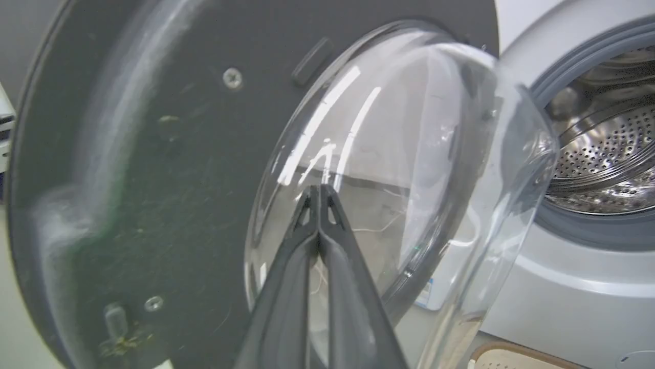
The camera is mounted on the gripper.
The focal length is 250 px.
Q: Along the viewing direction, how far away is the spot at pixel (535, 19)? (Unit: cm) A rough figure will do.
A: 30 centimeters.
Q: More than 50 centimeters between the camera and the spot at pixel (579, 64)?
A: No.
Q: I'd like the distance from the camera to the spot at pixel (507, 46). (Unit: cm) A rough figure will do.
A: 33 centimeters.
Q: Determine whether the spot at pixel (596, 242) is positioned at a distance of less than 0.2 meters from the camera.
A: No.
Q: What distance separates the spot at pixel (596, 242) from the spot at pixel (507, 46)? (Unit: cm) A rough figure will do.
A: 36 centimeters.
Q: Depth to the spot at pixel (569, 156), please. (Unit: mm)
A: 373 millimeters.
